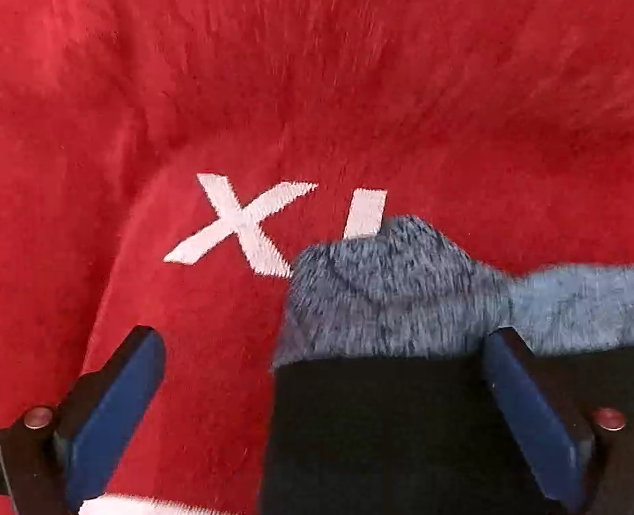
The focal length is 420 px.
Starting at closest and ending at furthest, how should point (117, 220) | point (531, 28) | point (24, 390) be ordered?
point (531, 28), point (24, 390), point (117, 220)

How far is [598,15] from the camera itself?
0.352ft

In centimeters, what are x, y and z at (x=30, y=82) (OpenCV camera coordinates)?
(-14.6, -8.4, 16.2)

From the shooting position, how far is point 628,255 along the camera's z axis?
187 mm

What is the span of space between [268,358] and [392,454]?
0.085m

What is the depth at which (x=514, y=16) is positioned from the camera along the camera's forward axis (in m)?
0.118

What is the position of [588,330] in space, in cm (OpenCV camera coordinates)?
(8.9, 2.7, 11.7)

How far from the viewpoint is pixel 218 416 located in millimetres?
169

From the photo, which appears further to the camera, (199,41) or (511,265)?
(511,265)

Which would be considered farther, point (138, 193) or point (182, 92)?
point (138, 193)

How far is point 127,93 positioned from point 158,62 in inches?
1.23

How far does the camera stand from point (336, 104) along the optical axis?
0.175 m

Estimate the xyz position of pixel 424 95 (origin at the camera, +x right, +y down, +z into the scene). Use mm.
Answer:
(45, -67, 163)

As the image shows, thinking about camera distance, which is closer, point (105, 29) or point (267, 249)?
point (105, 29)

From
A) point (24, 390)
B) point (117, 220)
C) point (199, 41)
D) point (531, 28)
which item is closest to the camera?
point (531, 28)

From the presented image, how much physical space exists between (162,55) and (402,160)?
12.3 centimetres

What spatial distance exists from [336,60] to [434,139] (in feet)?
0.218

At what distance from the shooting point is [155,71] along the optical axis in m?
0.159

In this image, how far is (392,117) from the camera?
17.9 cm

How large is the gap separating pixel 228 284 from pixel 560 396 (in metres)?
0.148

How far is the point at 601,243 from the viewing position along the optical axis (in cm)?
18.9

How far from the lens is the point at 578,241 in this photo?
0.190 metres

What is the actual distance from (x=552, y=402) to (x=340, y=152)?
0.522ft
